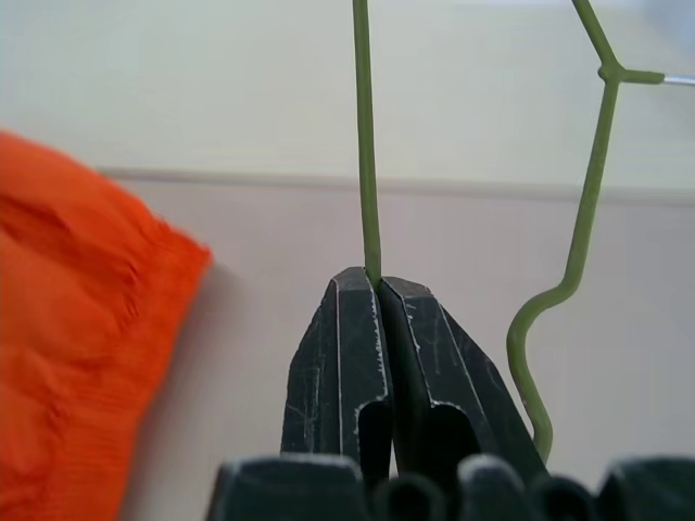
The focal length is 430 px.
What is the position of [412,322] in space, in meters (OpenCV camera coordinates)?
(0.011, 0.010, 0.070)

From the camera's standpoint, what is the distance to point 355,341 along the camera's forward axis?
0.218ft

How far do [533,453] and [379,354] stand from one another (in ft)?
0.08

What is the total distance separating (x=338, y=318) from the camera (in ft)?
0.23

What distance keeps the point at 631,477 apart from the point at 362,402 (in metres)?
0.03

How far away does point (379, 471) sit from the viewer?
6.2cm

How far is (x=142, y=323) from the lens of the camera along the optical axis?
183 mm

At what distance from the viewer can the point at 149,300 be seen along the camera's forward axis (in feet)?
0.62

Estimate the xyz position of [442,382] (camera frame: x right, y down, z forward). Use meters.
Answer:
(0.014, 0.018, 0.061)

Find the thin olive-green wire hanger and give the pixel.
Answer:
(367, 142)

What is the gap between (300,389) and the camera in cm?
6.4

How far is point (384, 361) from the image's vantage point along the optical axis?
0.208ft

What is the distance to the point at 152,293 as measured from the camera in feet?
0.63
